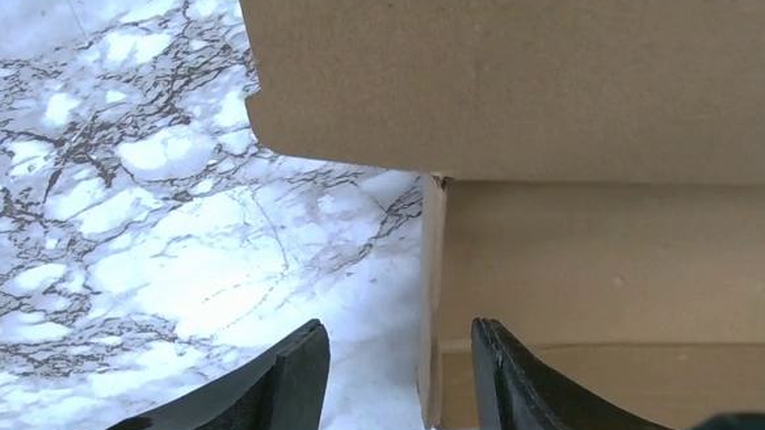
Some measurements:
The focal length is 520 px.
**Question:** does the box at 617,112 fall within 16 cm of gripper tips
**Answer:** yes

